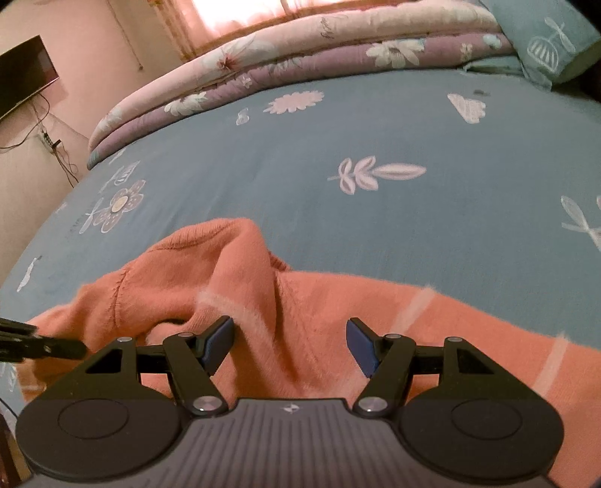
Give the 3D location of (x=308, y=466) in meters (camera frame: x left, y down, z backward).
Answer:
(-0.003, 0.037, -0.040)

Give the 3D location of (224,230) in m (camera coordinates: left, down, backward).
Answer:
(0.047, -0.020, -0.193)

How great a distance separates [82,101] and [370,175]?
2.15 metres

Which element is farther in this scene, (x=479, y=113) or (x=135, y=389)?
(x=479, y=113)

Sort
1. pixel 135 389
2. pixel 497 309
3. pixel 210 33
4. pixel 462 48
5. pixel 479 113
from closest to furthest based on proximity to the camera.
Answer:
pixel 135 389 < pixel 497 309 < pixel 479 113 < pixel 462 48 < pixel 210 33

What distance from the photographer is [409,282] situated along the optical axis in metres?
0.22

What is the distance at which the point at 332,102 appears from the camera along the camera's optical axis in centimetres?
54.0

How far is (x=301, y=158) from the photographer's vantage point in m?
0.41

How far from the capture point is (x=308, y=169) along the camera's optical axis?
0.38m

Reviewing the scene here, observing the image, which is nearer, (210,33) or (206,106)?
(206,106)

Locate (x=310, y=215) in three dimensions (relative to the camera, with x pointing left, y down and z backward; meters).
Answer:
(-0.021, -0.049, -0.318)

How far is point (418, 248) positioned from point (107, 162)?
1207 mm

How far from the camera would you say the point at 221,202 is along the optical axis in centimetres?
39.9

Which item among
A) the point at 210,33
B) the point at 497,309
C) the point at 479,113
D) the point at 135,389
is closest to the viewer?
the point at 135,389

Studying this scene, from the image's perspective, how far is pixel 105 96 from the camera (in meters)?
1.53

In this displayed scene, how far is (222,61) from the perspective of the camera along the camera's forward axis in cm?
71.3

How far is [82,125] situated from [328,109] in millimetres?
1878

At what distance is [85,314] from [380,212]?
29.3cm

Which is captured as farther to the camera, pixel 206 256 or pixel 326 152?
pixel 326 152

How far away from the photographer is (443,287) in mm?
210

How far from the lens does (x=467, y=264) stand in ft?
0.70

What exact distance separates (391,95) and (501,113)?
235 mm

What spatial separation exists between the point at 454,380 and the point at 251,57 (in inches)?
36.22
